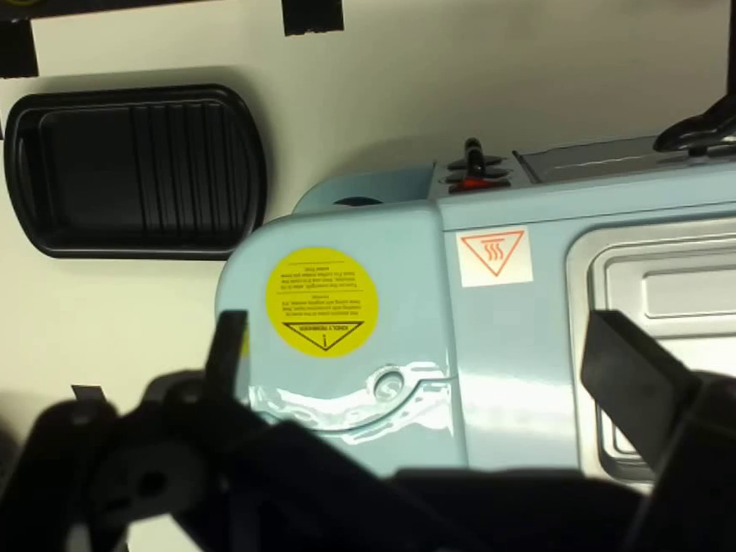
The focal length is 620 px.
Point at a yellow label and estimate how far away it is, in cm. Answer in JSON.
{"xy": [321, 291], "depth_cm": 34.7}
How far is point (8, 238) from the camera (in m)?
0.648
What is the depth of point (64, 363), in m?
0.674
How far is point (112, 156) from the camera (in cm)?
59.1
